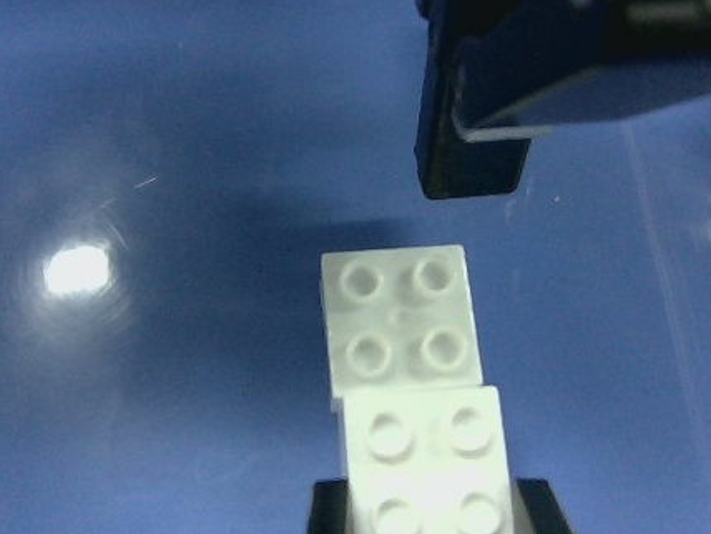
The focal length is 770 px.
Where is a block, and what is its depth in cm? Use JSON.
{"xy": [424, 449], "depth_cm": 15.2}
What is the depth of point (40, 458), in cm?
17.0
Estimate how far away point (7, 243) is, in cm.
18.6
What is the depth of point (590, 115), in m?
0.102
